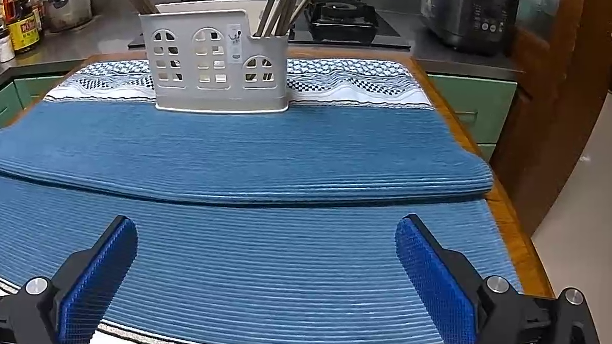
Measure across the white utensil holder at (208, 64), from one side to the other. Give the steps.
Actual size ≈ 15.5 cm
Edges: (213, 0), (214, 112)
Size in pixels = √((214 - 213)² + (112 - 0)²) = 112 px
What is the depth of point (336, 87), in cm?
48.7
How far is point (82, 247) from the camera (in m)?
0.256
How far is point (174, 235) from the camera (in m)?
0.274
